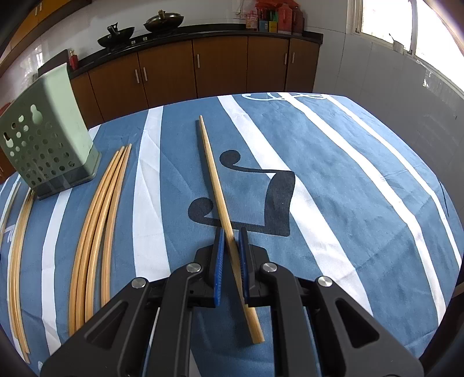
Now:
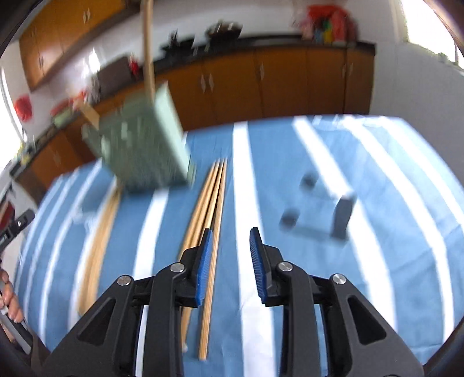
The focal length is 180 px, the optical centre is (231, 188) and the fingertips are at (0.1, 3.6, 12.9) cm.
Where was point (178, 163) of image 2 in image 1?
[75, 154]
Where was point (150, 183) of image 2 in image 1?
[55, 181]
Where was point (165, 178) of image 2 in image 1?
[67, 174]
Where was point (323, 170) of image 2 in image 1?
[250, 144]
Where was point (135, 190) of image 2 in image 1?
[43, 193]
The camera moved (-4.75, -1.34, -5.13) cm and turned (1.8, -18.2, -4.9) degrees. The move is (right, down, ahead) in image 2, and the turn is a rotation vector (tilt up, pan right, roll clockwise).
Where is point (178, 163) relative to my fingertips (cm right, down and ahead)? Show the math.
Match in image 1: (75, 154)
Lens distortion: too large to triangulate
Estimated depth ≈ 23.1 cm
Right of the camera ≈ -7.1 cm
Down from the camera ≈ -3.3 cm
From the fingertips = (right, down, depth) - fingertips = (-7.1, -3.3, 23.1) - (0.1, 3.6, 12.9) = (-7.2, -6.9, 10.2) cm
Between the fingers? no
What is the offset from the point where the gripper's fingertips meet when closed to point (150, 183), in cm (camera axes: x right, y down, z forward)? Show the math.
Match in image 1: (55, 181)
Lens distortion: too large to triangulate
Estimated depth ≈ 25.2 cm
Right of the camera ≈ -12.2 cm
Down from the camera ≈ -0.8 cm
From the fingertips = (right, down, depth) - fingertips = (-12.2, -0.8, 25.2) - (0.1, 3.6, 12.9) = (-12.3, -4.4, 12.3) cm
Between the fingers? no
